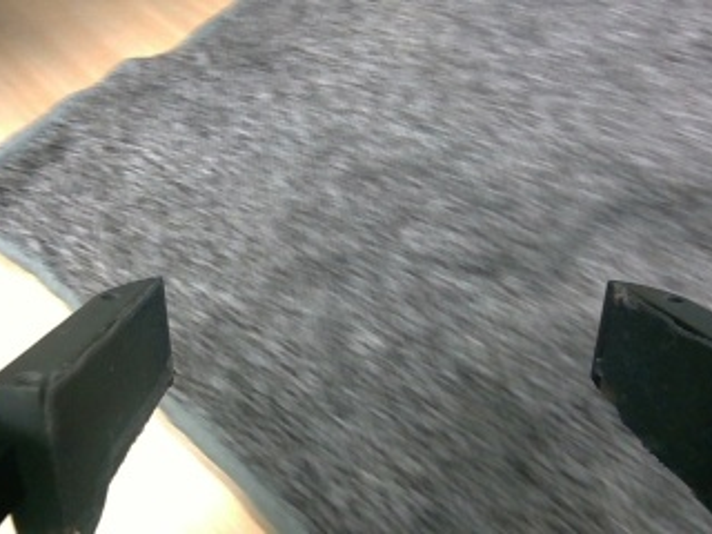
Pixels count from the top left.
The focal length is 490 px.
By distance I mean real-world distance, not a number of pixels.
(1) how far is it point (x=103, y=56) to point (x=192, y=388)
Answer in a sentence.
Solution: The vector from point (x=103, y=56) to point (x=192, y=388) has a length of 141 millimeters.
(2) I'm checking: the fabric near (x=401, y=223) further than 100 millimeters from the camera?
Solution: Yes.
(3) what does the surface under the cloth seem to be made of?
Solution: it looks like light wood or something with a wood finish.
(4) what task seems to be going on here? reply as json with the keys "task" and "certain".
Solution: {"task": "possibly handling or positioning over a piece of cloth", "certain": false}
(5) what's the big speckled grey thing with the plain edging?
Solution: it's a piece of fabric, maybe a towel, cloth or mat.
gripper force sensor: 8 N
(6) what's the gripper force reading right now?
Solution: the gripper force sensor reads 8 N.
(7) Let me know whether point (x=664, y=472) is farther from the camera than 180 millimeters.
Solution: No.
(8) In three-dimensional space, how far apart are the fabric near (x=401, y=223) and point (x=12, y=181)? Answer in a sentence.
Solution: The actual distance between the fabric near (x=401, y=223) and point (x=12, y=181) is close to 132 millimeters.
